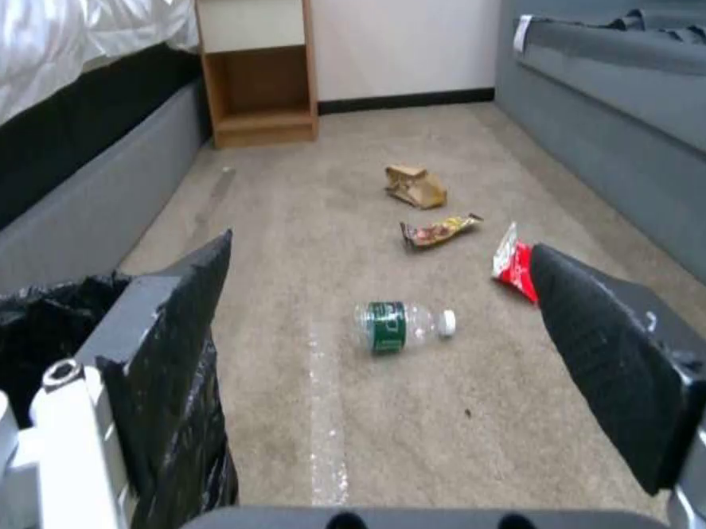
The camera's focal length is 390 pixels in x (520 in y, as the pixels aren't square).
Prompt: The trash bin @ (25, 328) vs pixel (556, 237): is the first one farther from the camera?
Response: nope

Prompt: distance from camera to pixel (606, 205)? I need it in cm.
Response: Maybe 101.7 cm.

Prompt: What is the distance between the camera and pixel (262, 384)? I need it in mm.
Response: Estimated at 637 mm.

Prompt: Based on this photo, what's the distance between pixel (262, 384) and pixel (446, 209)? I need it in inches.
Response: The distance is about 24.8 in.

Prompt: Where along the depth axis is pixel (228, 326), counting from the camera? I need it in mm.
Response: 746 mm.

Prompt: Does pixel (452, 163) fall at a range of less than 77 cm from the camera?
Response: nope

